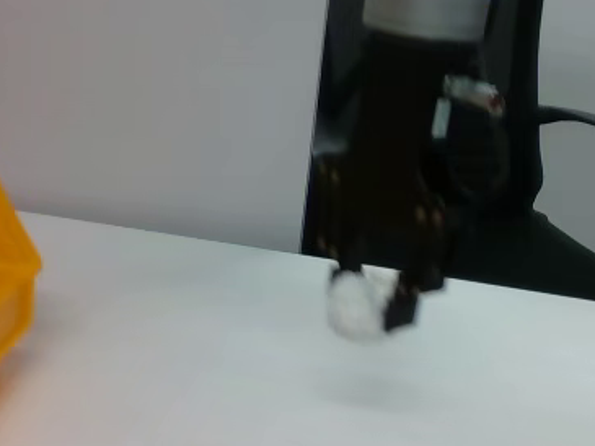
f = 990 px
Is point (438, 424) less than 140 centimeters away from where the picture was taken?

yes

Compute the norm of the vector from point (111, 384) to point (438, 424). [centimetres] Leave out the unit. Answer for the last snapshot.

18.6

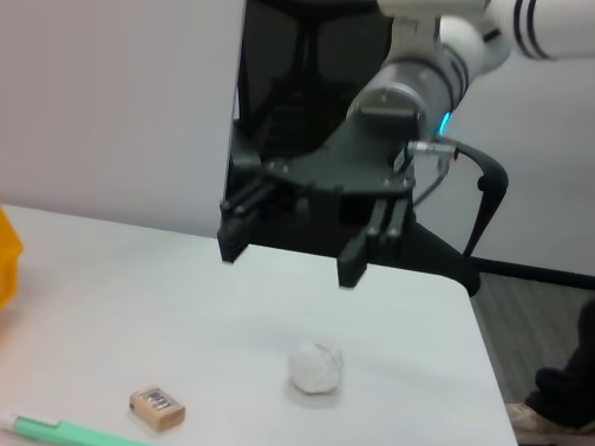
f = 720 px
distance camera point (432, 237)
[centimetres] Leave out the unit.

174.0

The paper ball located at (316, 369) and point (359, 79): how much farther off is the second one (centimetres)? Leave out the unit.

131.0

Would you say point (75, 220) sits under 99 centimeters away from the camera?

yes

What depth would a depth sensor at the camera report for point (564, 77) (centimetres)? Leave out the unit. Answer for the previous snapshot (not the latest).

252.9

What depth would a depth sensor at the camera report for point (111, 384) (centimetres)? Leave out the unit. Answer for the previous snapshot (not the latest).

56.5

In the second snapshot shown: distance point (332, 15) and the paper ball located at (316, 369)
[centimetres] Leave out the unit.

141.6

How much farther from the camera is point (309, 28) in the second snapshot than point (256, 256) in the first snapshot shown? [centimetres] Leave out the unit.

100.6

